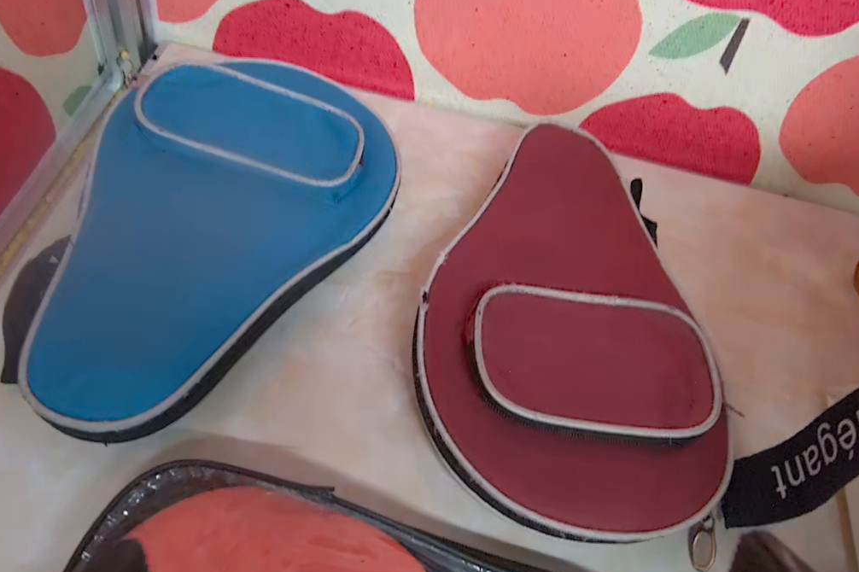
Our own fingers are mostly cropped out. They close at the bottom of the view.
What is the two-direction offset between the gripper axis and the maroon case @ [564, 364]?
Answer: 2.9 inches right, 4.5 inches down.
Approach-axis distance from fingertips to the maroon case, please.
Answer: Approx. 7.6 inches.
